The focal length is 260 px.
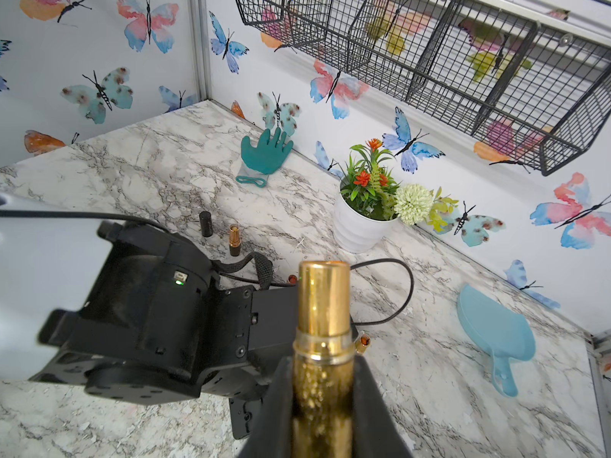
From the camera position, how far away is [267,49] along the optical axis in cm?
64.3

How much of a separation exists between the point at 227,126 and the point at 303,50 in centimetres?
34.3

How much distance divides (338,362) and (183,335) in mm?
103

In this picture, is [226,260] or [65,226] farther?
[226,260]

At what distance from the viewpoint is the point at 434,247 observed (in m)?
0.589

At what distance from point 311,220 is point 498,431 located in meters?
0.451

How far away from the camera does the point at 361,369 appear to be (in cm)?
7.6

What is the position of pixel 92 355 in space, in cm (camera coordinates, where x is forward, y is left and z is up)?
(10.9, 8.7, -4.8)

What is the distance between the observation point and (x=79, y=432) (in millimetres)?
294

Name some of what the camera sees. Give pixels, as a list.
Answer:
- gold lipstick tube (322, 316)

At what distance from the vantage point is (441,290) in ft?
1.693

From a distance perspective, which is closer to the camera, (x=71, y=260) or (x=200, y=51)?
(x=71, y=260)

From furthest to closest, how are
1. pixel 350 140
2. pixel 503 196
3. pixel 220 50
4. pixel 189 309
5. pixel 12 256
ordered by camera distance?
pixel 220 50 > pixel 350 140 > pixel 503 196 > pixel 189 309 > pixel 12 256

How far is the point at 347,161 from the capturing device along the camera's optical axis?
677 millimetres

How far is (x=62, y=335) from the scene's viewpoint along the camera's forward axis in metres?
0.101

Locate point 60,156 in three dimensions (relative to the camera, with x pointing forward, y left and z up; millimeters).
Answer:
(535, 491, 137)

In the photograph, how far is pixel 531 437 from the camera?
376 mm

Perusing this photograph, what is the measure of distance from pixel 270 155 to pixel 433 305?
49.2 centimetres
